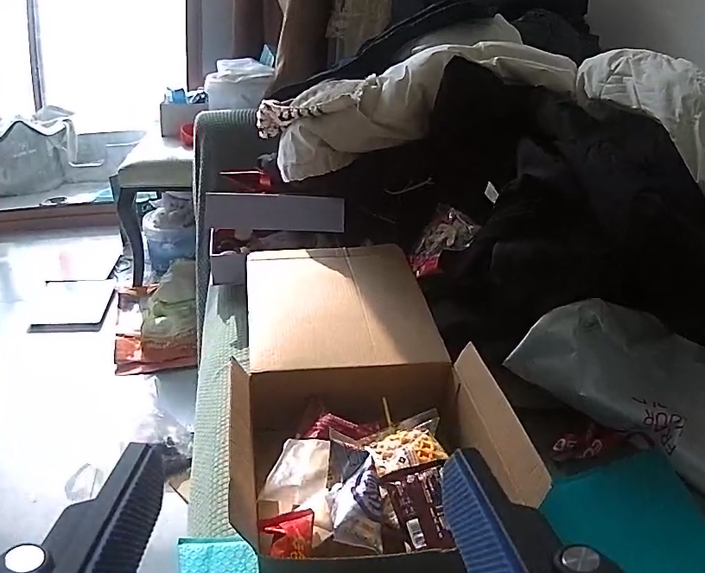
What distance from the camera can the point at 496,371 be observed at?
0.651 metres

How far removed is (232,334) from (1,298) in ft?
4.043

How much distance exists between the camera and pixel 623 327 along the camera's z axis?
1.955ft

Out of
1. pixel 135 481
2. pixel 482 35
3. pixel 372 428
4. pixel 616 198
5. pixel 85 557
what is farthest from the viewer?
pixel 482 35

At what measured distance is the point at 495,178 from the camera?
677mm

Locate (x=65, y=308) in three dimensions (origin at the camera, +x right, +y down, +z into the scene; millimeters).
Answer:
(-893, 60, 1483)

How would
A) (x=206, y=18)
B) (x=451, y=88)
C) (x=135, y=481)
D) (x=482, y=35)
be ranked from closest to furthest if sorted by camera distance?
(x=135, y=481) → (x=451, y=88) → (x=482, y=35) → (x=206, y=18)

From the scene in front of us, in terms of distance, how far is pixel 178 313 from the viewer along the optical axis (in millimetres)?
1360

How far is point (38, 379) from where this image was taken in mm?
1195

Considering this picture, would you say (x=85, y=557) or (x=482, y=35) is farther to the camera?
(x=482, y=35)

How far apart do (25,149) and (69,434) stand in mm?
1848

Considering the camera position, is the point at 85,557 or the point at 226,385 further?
the point at 226,385

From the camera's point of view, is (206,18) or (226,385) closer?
(226,385)

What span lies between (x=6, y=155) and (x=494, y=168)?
2.480 metres

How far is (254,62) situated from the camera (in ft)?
4.862

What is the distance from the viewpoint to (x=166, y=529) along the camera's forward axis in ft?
2.974

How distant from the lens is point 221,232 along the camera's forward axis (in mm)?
926

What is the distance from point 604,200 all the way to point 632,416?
259 mm

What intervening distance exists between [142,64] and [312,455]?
272.0 centimetres

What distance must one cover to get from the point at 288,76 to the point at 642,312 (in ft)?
3.412

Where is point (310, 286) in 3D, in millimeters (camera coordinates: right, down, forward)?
(-55, 0, 698)

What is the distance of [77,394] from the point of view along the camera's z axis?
3.837 ft

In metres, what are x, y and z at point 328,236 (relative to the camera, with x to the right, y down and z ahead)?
(-0.039, -0.083, 0.877)
